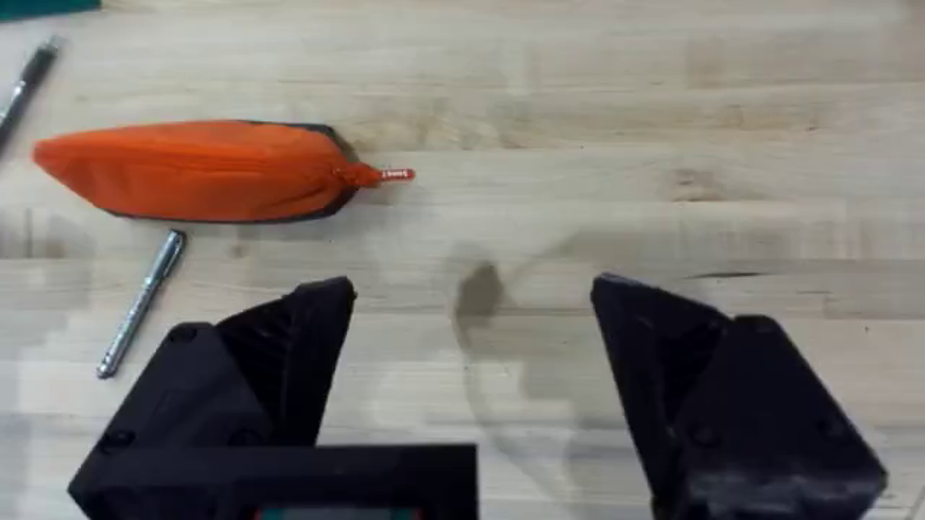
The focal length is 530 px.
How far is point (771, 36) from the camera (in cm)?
41.6
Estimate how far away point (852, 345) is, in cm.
39.5
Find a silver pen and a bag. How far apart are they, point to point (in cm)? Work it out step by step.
Silver pen: at (140, 302), depth ≈ 45.3 cm
Bag: at (195, 171), depth ≈ 36.6 cm
Gap across the image ≈ 13.6 cm
Depth gap = 45.3 − 36.6 = 8.7 cm
Distance = √(gap across the image² + depth gap²) = √(13.6² + 8.7²) = 16.1 cm
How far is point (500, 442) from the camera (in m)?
0.420
